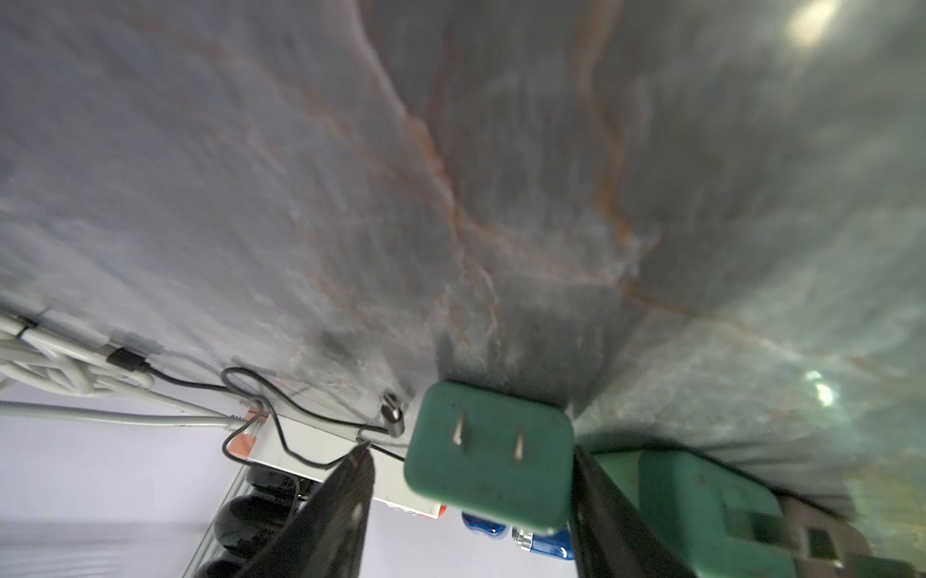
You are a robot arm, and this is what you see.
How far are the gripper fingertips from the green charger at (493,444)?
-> 0.7 inches
